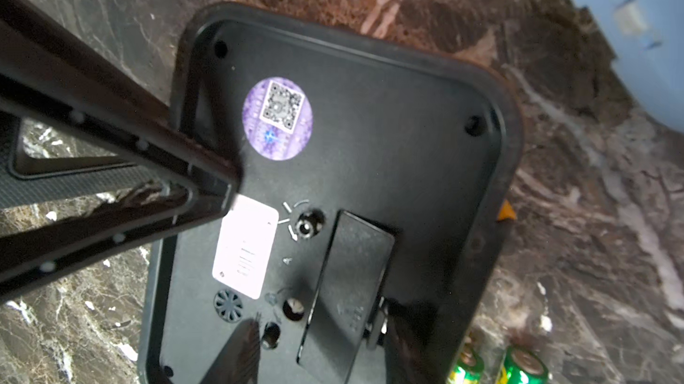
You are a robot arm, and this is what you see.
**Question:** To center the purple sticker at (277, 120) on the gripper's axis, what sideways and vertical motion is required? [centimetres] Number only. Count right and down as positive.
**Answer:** [-1.3, -5.3]

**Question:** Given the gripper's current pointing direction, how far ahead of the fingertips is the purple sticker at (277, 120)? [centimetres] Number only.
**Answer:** 2.6

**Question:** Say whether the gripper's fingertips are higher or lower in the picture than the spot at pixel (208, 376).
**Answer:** higher

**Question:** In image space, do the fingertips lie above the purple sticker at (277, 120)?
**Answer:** no

